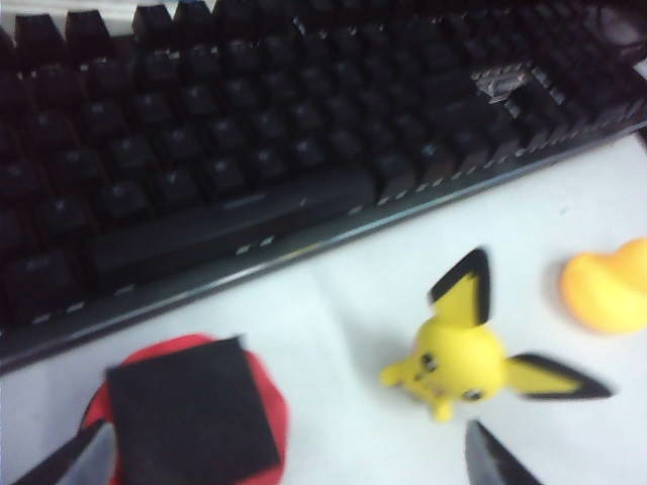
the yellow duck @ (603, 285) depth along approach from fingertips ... 11.4 cm
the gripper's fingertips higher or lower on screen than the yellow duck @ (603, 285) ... lower
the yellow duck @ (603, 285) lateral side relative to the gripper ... right
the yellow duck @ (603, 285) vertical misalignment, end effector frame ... down 4.1 cm
